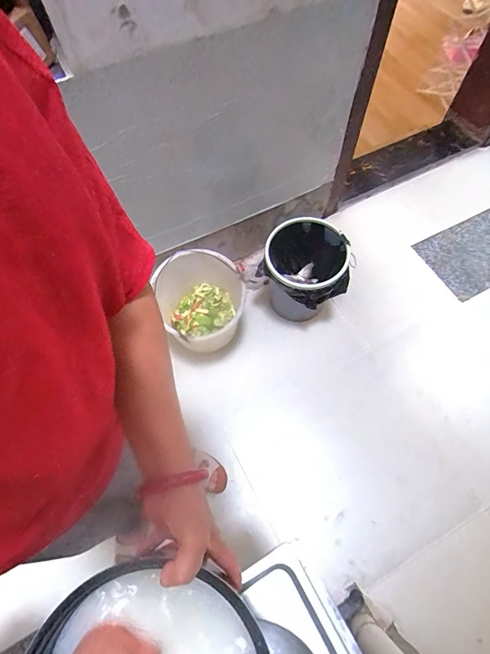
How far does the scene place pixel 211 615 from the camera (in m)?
0.34

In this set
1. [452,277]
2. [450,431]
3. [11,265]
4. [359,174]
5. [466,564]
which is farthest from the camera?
[359,174]

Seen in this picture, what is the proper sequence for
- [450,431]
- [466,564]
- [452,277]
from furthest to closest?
1. [452,277]
2. [450,431]
3. [466,564]

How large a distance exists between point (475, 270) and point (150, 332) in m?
1.33

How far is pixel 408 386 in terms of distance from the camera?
1252mm

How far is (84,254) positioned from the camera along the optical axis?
23.4 cm

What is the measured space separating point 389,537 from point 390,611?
6.68 inches

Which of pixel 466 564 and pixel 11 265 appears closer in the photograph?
pixel 11 265

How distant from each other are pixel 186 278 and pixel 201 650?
3.528 feet

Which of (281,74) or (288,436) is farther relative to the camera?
(288,436)

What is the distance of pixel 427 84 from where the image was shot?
1670mm

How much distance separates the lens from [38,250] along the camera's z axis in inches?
7.94

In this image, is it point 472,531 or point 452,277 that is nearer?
point 472,531

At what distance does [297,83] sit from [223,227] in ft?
1.59

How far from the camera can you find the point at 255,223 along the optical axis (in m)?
1.37

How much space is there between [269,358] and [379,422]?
1.410 ft

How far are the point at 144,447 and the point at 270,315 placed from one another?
105.4 centimetres

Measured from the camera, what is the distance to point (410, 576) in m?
0.98

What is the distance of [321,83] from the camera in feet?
3.37

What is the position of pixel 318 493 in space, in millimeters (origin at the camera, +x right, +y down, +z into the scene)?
(227, 512, 1107)

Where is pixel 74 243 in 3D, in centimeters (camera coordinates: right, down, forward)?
(-10.5, -5.1, 22.2)

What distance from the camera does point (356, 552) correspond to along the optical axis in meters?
1.01

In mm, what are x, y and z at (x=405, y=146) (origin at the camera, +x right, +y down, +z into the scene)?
(654, -736, 1474)
